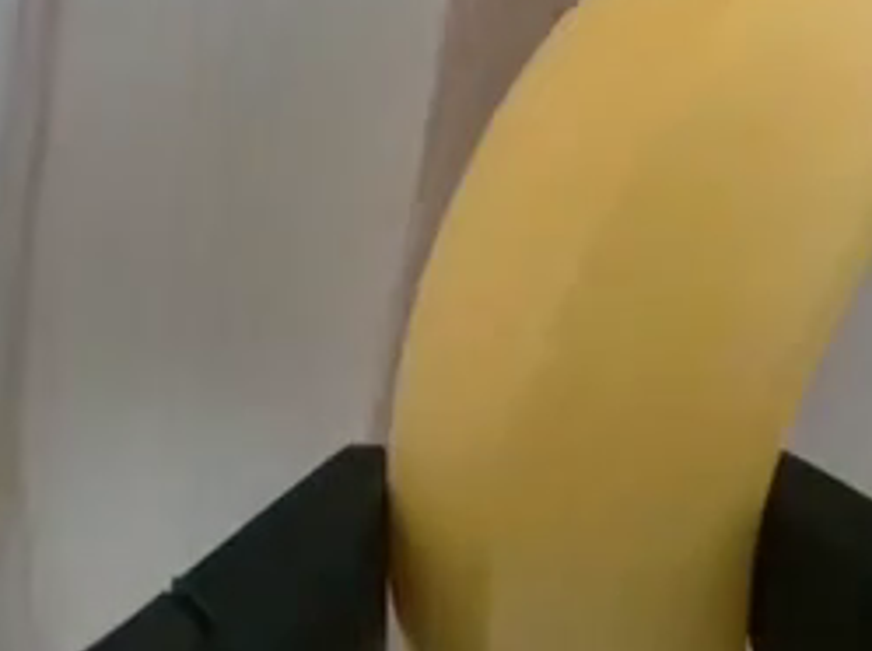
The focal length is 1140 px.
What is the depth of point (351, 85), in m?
0.134
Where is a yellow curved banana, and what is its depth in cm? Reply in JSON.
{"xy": [688, 180], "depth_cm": 8.6}
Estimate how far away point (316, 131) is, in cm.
13.5
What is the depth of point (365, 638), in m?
0.088
